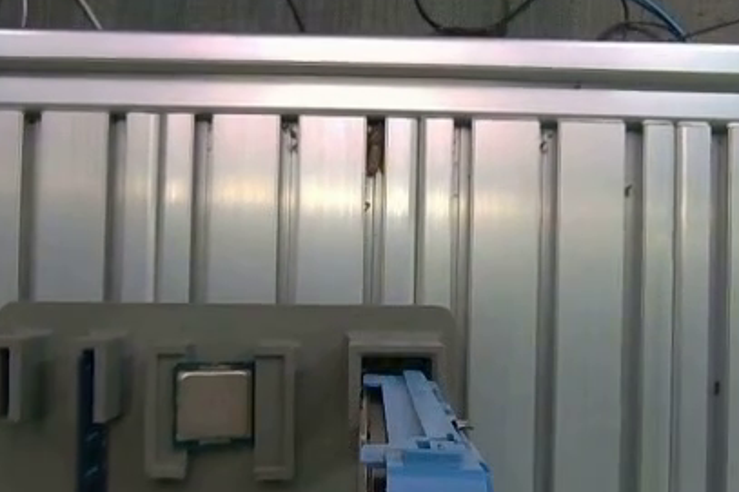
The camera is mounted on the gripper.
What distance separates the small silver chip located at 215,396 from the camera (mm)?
311 mm
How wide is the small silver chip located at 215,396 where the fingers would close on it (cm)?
3 cm
